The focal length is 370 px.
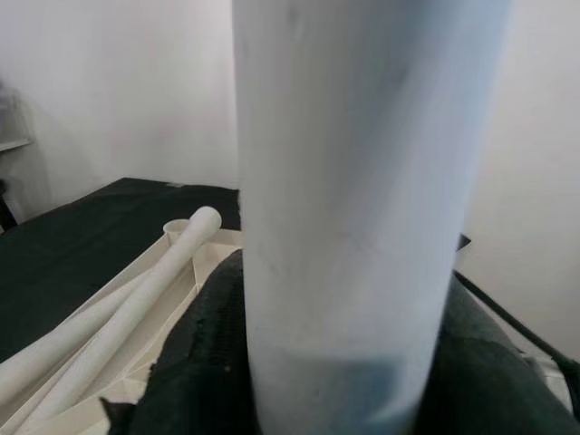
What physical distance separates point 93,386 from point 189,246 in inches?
9.48

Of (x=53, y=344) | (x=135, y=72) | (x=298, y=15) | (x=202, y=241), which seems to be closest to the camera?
(x=298, y=15)

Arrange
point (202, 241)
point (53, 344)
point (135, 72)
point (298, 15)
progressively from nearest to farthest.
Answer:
point (298, 15) → point (53, 344) → point (202, 241) → point (135, 72)

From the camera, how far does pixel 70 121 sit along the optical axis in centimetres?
88.2

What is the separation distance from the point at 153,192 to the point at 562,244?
2.985ft

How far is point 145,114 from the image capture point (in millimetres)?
851

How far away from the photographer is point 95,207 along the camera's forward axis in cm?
77.9

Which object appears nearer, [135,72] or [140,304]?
[140,304]

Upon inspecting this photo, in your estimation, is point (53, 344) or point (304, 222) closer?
point (304, 222)

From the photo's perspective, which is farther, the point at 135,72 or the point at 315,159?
the point at 135,72

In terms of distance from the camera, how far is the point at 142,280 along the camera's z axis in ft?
1.70

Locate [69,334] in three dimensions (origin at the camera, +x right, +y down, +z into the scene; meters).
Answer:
(-0.255, 0.134, 0.418)

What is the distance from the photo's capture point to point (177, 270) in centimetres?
54.7

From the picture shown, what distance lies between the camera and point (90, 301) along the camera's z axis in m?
0.49

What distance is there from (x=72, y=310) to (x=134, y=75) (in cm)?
55.7

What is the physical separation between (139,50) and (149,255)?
49.4cm

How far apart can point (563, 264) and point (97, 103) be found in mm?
1116

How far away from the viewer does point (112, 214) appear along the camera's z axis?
2.480ft

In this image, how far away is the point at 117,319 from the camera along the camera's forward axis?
450 millimetres

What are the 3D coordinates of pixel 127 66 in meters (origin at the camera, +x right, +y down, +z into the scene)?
(-0.368, -0.341, 0.814)

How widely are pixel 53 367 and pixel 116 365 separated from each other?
62 millimetres

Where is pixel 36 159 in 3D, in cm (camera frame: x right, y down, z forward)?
(-65.8, -15.4, 93.8)

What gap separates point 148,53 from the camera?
79.8cm
